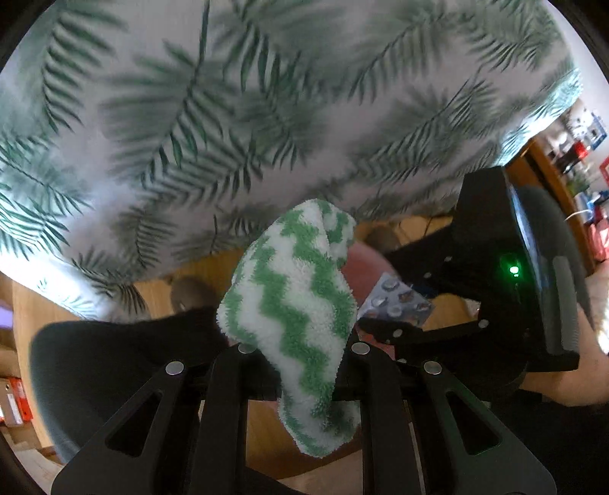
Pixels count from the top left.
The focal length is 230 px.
Taking depth into account, what's the distance between the palm-leaf tablecloth near (x=228, y=125) and pixel (x=153, y=302)?
A. 1.22 m B. 0.30 m C. 0.60 m D. 0.15 m
C
Taking depth into account, what's the distance between the blister pack near (x=396, y=305) and the pink bag near (x=365, y=262)?
A. 0.22 m B. 0.31 m C. 0.43 m
A
Taking depth into account, what's the distance between pixel (x=286, y=349) and pixel (x=424, y=81)?
A. 0.33 m B. 0.19 m
B
Taking depth into account, what's the distance between the fluffy green-and-white zigzag cloth near (x=293, y=305) and pixel (x=162, y=258)?
A. 0.15 m B. 0.10 m C. 0.24 m
C
